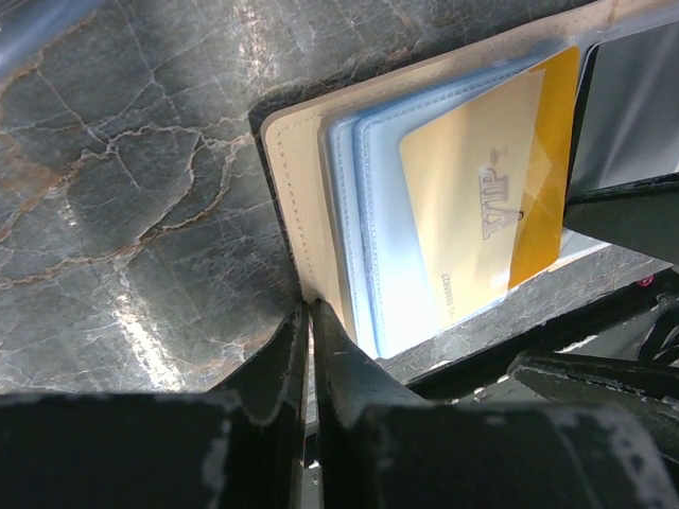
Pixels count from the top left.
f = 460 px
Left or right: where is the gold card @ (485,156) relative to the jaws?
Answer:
Right
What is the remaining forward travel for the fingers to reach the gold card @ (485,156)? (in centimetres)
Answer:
2.3 cm
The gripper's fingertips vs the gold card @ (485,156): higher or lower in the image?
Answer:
Lower
